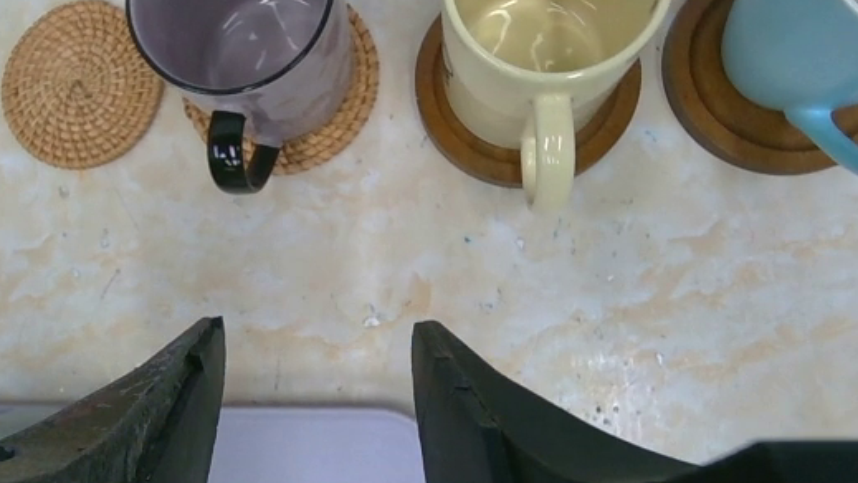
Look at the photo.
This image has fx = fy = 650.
Advance the TCP 0.4 m along its approach direction: would it remain short of the woven coaster seen at column 80, row 90? True or false?

False.

Am I, at my fingertips, closer than 0.1 m to the dark wooden coaster seen at column 753, row 136? True or false?

False.

Should the TCP slide left or right to align with the woven coaster seen at column 80, row 90?

Left.

